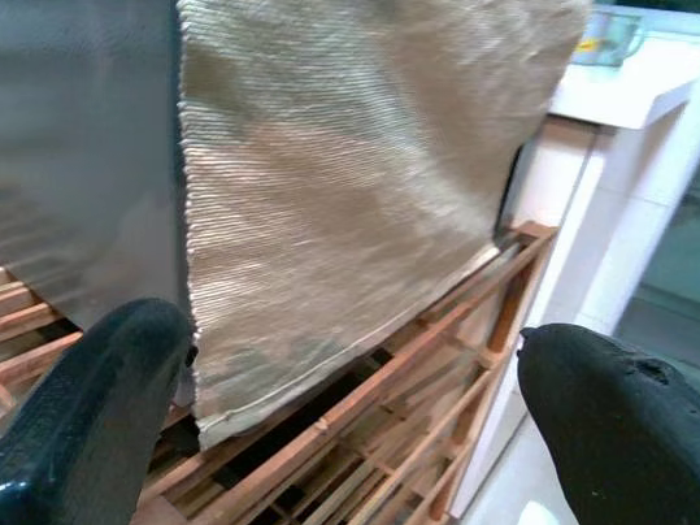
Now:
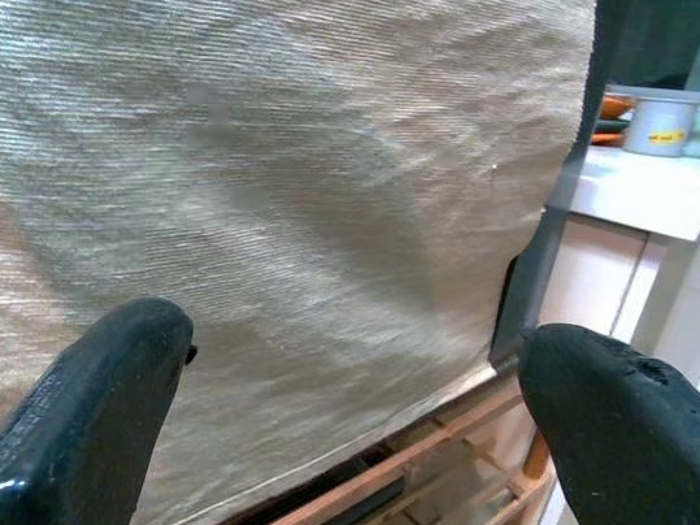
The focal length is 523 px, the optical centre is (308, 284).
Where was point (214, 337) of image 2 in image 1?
[351, 200]
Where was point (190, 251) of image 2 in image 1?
[352, 117]
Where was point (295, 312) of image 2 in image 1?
[401, 182]
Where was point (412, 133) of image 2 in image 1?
[494, 15]
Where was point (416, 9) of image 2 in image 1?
out of view
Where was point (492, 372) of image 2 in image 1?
[495, 251]
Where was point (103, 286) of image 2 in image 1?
[291, 147]
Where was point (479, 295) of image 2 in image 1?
[496, 178]
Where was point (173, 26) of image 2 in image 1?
out of view
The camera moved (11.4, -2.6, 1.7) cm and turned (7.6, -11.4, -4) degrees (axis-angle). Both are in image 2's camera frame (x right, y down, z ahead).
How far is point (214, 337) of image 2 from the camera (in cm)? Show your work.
Match in image 1: (351, 200)
Lens distortion: small
With the camera's turn undone = (351, 200) rotated by (-7.6, 11.4, 4) degrees = (461, 275)
Disparity in x = 461 - 214 = 247 px
Pixels from centre = 461 - 308 = 153 px
Depth = (focal length * move right - pixels from centre * move ahead) / disparity = (523 * 11.4 - 153 * 1.7) / 247 = (5962.2 - 260.1) / 247 = 5702.1 / 247 = 23.1 cm
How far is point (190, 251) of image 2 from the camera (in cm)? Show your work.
Match in image 1: (352, 117)
Lens distortion: small
With the camera's turn undone = (352, 117) rotated by (-7.6, 11.4, 4) degrees = (466, 193)
Disparity in x = 466 - 190 = 276 px
Pixels from centre = 466 - 308 = 158 px
Depth = (focal length * move right - pixels from centre * move ahead) / disparity = (523 * 11.4 - 158 * 1.7) / 276 = (5962.2 - 268.6) / 276 = 5693.6 / 276 = 20.6 cm
